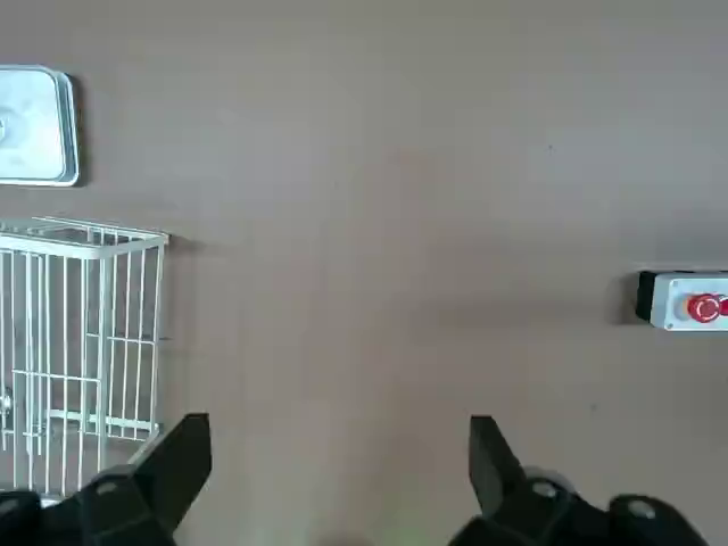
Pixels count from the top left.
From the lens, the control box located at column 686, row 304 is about 56.8cm away.
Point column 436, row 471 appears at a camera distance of 69.1cm.
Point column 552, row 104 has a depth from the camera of 59.1cm.
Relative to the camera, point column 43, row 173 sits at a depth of 58.9cm.
